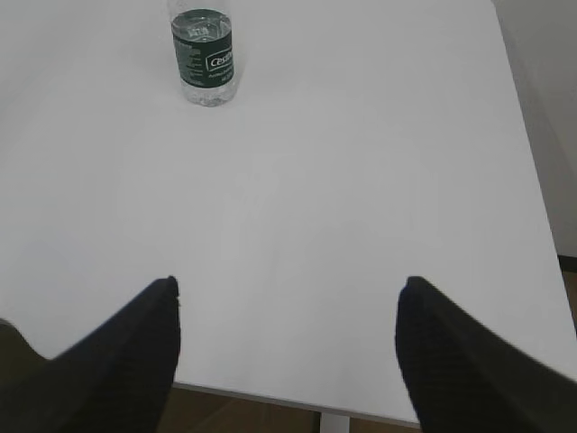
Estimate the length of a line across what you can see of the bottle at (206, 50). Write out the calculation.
Actual size ≈ 5.9 cm
Opposite edges: (175, 55), (233, 47)
Size in the image = √((233 - 175)² + (55 - 47)²) = 59 px
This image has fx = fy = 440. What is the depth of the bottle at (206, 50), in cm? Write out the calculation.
Distance from the camera = focal length · actual size / size in the image = 440 · 5.9 / 59 = 44.0 cm
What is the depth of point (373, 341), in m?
0.337
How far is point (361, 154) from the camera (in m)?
0.460
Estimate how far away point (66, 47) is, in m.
0.537
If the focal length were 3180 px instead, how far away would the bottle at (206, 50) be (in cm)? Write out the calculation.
Distance from the camera = focal length · actual size / size in the image = 3180 · 5.9 / 59 = 318.0 cm
